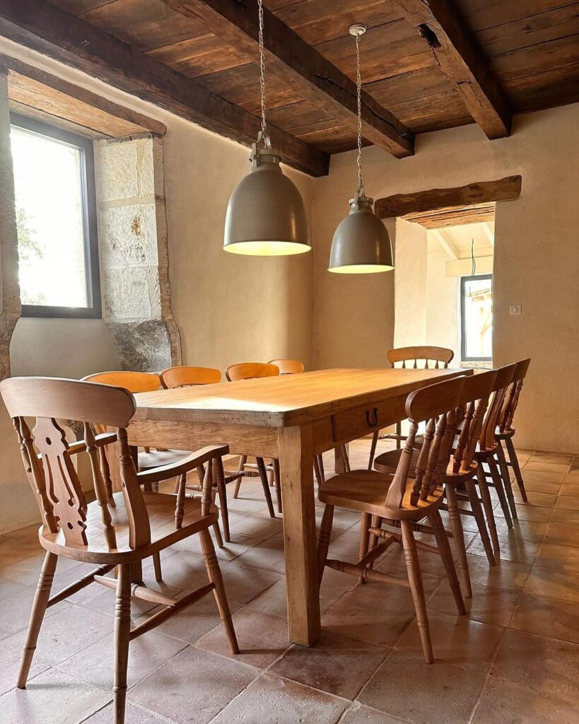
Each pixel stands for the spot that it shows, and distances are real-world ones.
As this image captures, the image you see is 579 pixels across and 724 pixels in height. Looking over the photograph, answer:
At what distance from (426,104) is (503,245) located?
134cm

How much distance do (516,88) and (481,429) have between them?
3.05 meters

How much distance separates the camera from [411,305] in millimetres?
5598

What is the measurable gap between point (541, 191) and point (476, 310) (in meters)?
4.52

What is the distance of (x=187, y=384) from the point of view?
120 inches

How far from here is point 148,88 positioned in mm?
3469

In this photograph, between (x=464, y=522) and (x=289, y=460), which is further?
(x=464, y=522)

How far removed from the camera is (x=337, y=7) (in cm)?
293

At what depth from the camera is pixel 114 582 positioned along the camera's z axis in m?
1.59

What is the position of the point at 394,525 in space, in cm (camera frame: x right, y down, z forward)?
(46, 73, 237)

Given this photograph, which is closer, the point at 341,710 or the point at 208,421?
the point at 341,710

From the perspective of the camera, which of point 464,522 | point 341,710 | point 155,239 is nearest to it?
point 341,710

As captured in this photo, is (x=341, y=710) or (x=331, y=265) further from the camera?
(x=331, y=265)

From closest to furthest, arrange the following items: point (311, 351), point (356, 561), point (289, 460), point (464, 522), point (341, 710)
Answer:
point (341, 710), point (289, 460), point (356, 561), point (464, 522), point (311, 351)

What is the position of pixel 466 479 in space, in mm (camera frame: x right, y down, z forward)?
(701, 465, 2111)

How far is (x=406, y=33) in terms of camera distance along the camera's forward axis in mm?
3215

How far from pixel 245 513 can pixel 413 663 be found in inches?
62.7

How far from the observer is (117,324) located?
3.75 metres

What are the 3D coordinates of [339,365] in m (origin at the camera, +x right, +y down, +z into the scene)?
(0.52, 0.04, 5.53)

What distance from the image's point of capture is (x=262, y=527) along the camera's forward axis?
284cm

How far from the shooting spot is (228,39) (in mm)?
2885

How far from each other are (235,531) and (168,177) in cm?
250

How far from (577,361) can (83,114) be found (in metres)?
4.09
